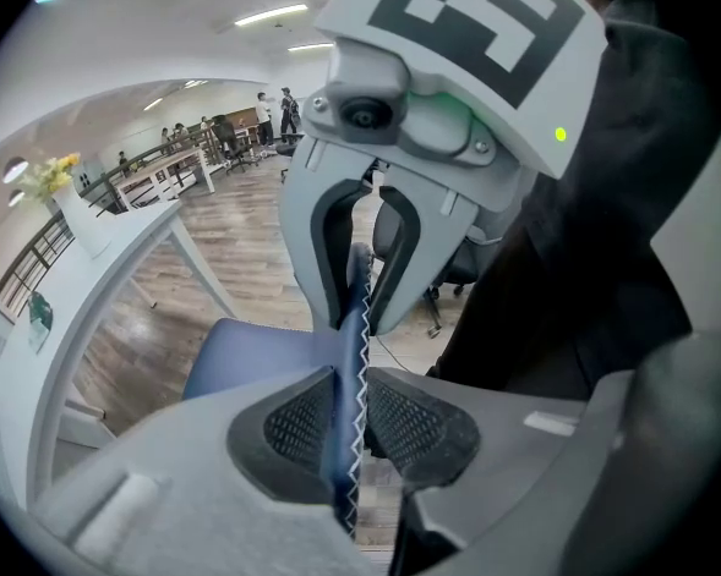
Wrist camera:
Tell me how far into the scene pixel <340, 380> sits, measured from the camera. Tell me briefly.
Measured from the camera, pixel <340, 380> is 8.3 centimeters away.
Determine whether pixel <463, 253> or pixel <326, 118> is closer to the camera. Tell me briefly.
Depth-wise, of pixel <463, 253> and pixel <326, 118>, the nearer is pixel <326, 118>.
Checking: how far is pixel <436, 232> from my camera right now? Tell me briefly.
The range from the camera to pixel <436, 232> is 10.4 centimeters.
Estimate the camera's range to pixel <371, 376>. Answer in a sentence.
In this image, the depth of pixel <371, 376> is roughly 8.2 centimeters.
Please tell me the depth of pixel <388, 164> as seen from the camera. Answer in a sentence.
Relative to the camera, pixel <388, 164> sits at a depth of 9.4 centimeters.
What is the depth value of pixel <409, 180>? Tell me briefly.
The camera depth at pixel <409, 180> is 9.5 centimeters.
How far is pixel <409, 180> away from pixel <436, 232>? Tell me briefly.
From pixel <409, 180> to pixel <436, 232> it is 3.5 centimeters.
